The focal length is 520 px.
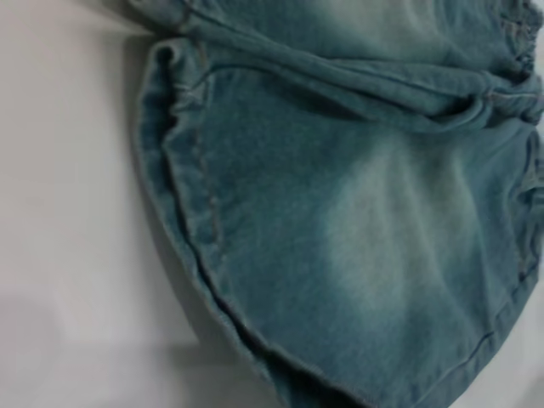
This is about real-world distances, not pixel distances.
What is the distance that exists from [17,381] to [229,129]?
10.2 cm

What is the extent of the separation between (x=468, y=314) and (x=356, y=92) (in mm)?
198

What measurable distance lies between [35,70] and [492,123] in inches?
12.66

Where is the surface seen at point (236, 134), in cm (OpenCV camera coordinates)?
(-1.1, -2.6, 18.7)

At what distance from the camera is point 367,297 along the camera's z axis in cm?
24.7

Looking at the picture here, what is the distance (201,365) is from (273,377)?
0.107 feet

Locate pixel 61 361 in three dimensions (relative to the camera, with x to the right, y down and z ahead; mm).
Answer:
(-53, 41, 136)

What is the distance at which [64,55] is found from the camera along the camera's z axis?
0.146 meters

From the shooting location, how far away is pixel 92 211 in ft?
0.483

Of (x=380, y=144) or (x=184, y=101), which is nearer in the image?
(x=184, y=101)

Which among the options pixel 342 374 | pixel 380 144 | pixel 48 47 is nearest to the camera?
pixel 48 47

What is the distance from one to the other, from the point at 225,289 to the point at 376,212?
0.114 m

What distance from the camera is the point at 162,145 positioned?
16.4 cm

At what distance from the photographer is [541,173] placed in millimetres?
495

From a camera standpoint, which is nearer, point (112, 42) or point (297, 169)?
point (112, 42)

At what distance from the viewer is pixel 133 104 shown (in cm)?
16.1

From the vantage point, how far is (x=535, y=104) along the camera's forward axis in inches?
18.27

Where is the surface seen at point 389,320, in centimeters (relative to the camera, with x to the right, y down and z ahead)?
(6.2, 5.7, 26.1)

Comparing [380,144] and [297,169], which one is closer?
[297,169]

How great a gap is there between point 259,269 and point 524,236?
0.361m

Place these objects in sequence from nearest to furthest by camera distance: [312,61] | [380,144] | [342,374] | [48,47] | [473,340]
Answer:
[48,47], [312,61], [342,374], [380,144], [473,340]

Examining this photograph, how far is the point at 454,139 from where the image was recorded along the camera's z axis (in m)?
0.304

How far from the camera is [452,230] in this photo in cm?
32.4
